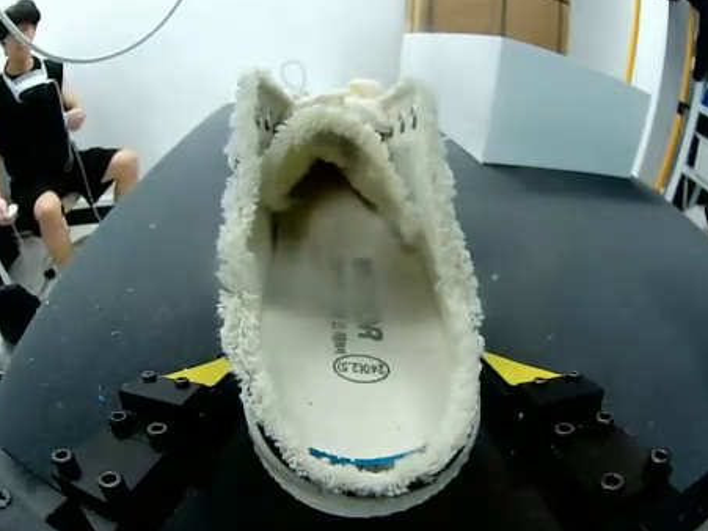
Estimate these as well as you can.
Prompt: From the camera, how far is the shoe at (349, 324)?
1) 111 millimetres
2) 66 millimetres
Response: 1)

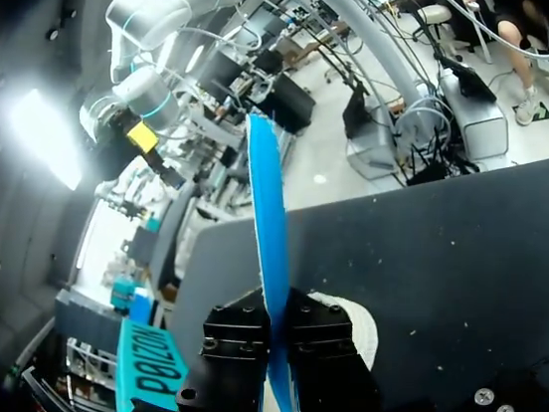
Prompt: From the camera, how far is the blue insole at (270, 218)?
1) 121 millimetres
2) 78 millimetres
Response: 2)

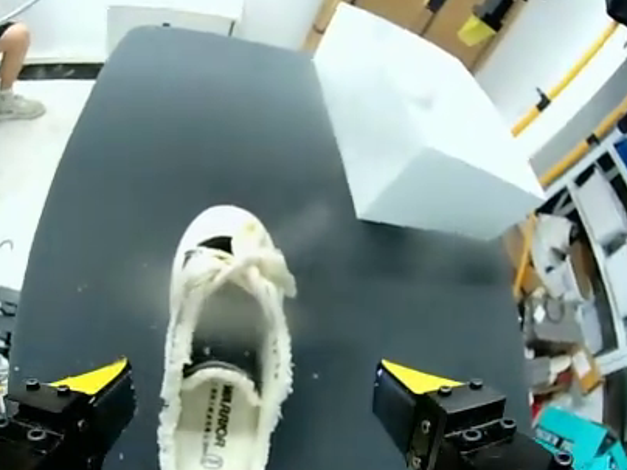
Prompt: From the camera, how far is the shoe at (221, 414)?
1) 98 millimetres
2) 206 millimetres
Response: 2)

